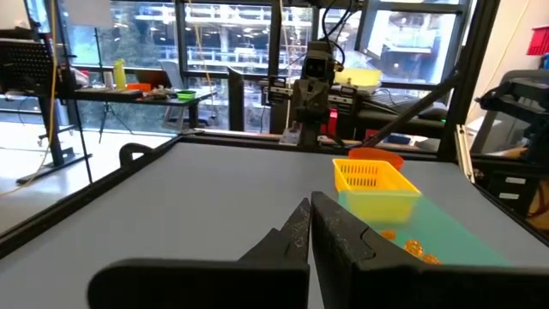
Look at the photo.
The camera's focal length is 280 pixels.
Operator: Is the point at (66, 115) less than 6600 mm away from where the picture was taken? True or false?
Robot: True.
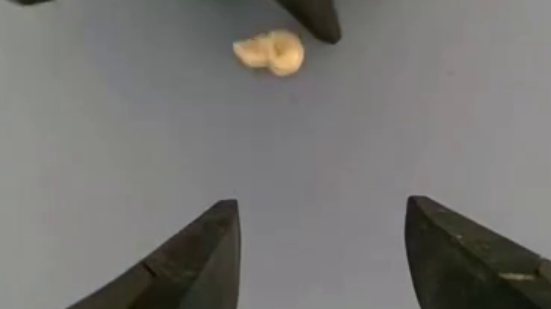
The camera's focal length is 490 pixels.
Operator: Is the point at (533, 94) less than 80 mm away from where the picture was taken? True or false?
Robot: False.
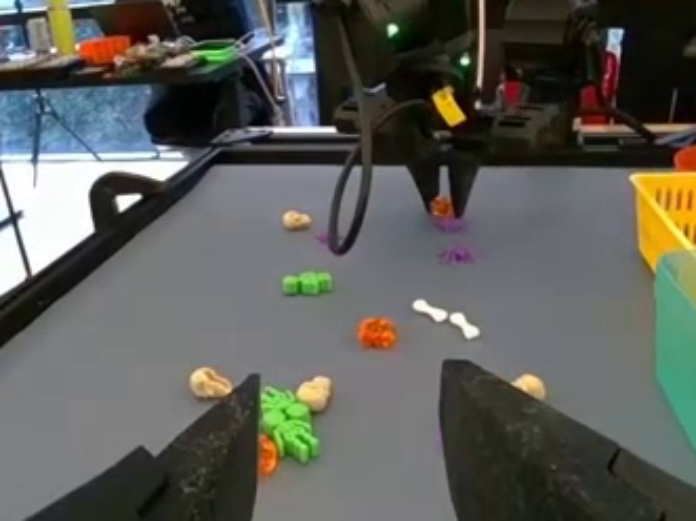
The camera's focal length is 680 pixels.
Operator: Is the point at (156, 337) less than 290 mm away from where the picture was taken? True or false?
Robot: False.
